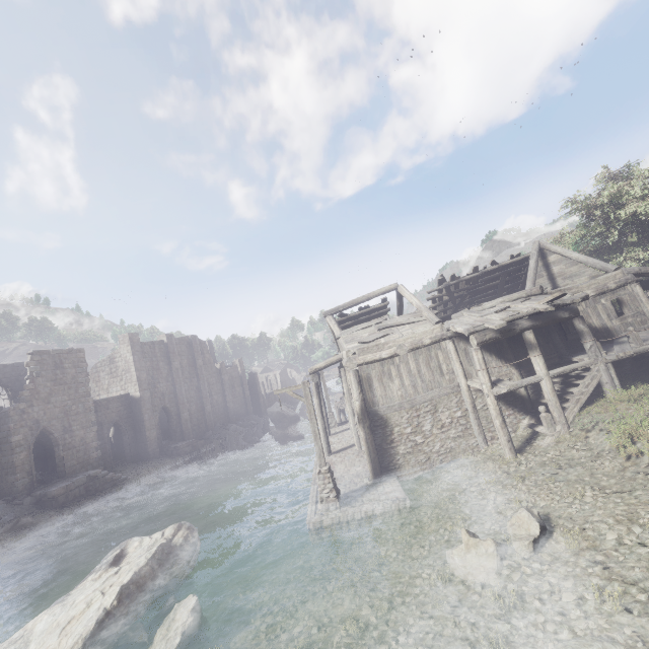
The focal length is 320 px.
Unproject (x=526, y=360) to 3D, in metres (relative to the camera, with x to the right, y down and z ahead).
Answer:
(9.61, 1.71, 15.42)

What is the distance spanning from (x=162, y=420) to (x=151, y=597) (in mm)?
36687

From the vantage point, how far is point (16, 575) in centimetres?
1430

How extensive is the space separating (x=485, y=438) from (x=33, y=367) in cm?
3015

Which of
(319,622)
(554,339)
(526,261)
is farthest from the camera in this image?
(526,261)

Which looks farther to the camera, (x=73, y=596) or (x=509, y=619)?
(x=73, y=596)

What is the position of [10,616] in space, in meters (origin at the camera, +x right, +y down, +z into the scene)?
(-11.38, 10.57, 11.77)

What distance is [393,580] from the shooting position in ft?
28.3

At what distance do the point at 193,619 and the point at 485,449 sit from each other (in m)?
12.6

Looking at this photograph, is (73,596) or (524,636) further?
(73,596)

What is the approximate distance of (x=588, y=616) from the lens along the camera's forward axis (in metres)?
5.74

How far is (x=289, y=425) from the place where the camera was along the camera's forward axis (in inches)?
1622

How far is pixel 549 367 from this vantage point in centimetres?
1531

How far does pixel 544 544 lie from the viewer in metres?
7.84

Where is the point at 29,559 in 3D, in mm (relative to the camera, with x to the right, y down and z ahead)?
(-14085, 11225, 15516)

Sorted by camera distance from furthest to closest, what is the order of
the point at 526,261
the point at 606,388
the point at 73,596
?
the point at 526,261, the point at 606,388, the point at 73,596

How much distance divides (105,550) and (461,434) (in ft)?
58.5

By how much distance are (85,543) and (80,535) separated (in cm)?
145

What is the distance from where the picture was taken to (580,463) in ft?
35.0

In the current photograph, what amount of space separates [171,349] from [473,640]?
37.8 meters

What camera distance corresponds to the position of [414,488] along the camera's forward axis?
1371cm

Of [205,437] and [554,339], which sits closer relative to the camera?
[554,339]

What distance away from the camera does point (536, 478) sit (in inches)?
427
